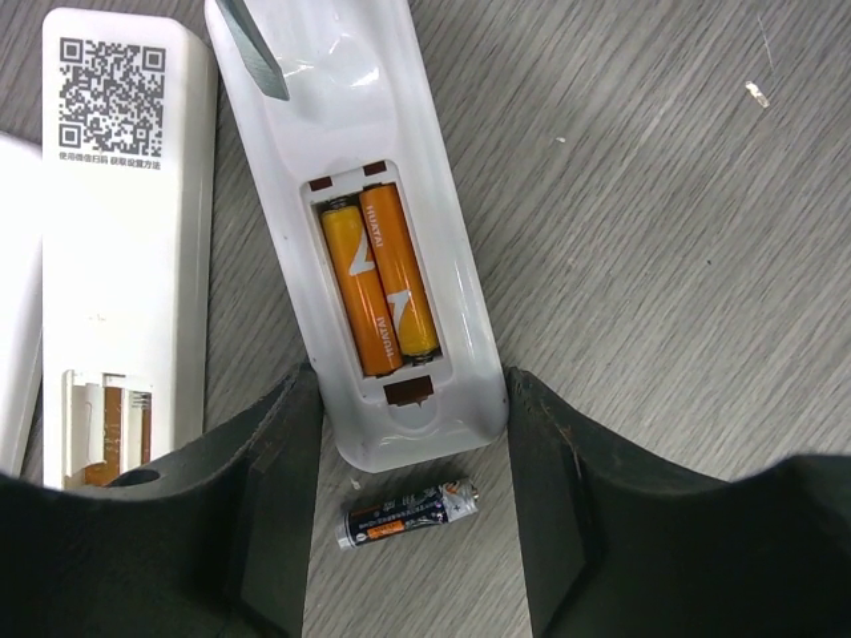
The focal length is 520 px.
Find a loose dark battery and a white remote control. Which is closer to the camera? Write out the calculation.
Loose dark battery: pixel (406, 516), depth ≈ 15.2 cm
White remote control: pixel (386, 120), depth ≈ 12.3 cm
Compare the depths: 12.3 < 15.2
Closer: white remote control
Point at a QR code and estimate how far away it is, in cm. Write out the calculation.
Location: (112, 100)
Endpoints: (109, 151), (113, 43)
Size in the image = √((113 - 109)² + (151 - 43)²) = 108 px
Actual size ≈ 2.5 cm
Distance = focal length × actual size / size in the image = 520 × 2.5 / 108 = 12.0 cm
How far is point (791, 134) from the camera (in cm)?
14.2
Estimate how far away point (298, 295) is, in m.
0.131
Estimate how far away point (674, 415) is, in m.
0.153
